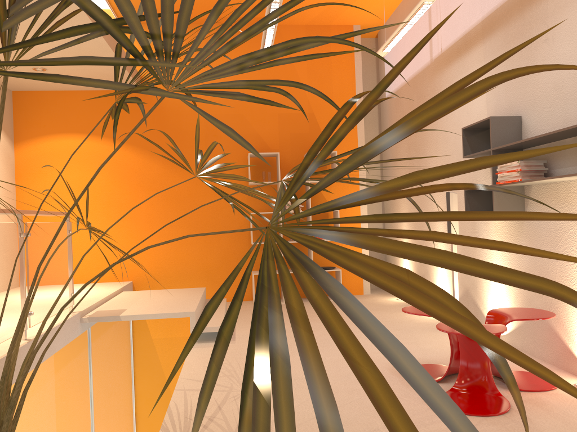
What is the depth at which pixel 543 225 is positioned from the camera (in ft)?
11.9

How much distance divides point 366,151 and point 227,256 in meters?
6.16

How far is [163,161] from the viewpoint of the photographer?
682cm

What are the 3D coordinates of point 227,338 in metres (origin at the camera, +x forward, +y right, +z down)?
(0.79, -0.10, 0.19)

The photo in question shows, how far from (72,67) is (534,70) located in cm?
591

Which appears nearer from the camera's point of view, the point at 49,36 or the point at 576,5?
the point at 49,36

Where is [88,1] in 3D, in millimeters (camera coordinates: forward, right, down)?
(925, -371, -398)

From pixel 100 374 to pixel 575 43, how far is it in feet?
16.8

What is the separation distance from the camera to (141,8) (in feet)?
4.81

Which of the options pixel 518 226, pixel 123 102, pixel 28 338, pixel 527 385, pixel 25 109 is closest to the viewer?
pixel 123 102

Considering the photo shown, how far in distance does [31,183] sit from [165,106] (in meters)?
2.05

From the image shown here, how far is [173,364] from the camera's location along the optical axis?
268 inches

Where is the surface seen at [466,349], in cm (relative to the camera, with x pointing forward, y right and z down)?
(311, 111, 83)

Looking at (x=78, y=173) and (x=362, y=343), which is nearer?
(x=362, y=343)

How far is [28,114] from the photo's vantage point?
6.64m

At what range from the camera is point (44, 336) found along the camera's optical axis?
135 cm

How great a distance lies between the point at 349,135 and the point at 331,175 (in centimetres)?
636

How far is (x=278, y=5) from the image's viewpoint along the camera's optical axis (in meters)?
3.97

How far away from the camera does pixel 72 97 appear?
22.0 ft

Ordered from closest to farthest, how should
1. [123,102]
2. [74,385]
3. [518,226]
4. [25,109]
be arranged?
1. [123,102]
2. [518,226]
3. [74,385]
4. [25,109]

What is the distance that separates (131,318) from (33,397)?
113 cm

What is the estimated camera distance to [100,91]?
674 cm

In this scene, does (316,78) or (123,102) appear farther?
(316,78)
